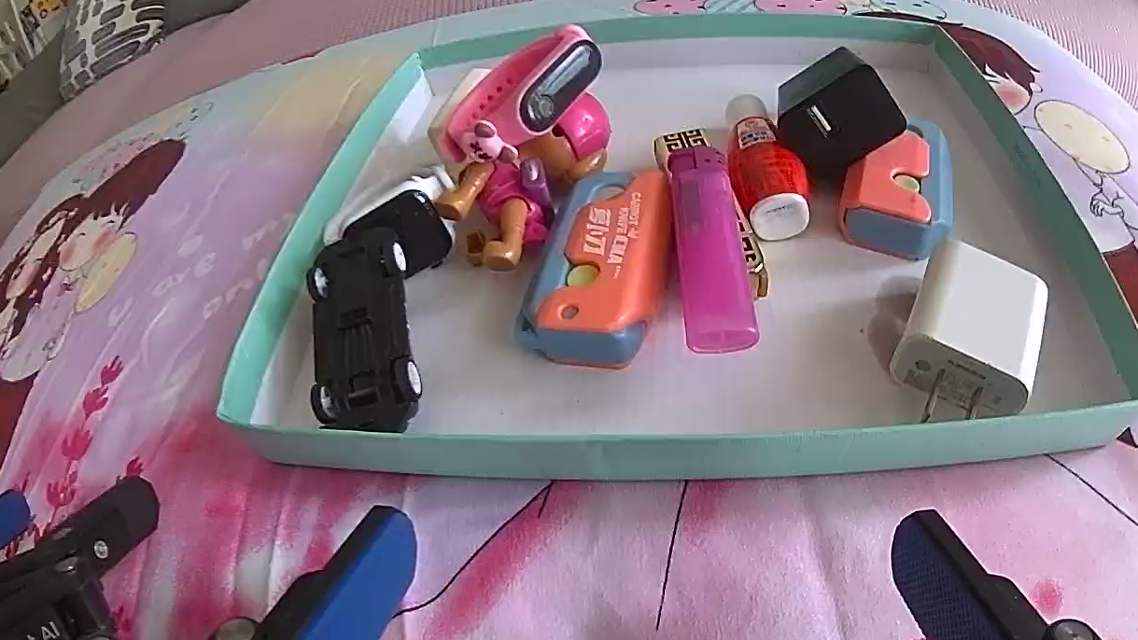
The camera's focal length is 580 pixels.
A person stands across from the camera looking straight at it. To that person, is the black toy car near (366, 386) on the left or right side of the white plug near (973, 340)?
right
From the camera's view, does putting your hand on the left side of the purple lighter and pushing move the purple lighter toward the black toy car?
no
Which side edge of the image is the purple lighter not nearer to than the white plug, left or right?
right
